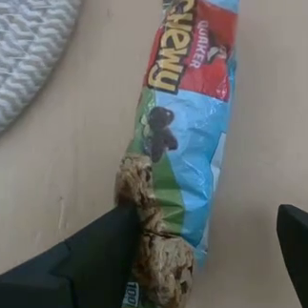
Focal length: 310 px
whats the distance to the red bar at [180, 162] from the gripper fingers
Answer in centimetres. It measures 2.8 cm.
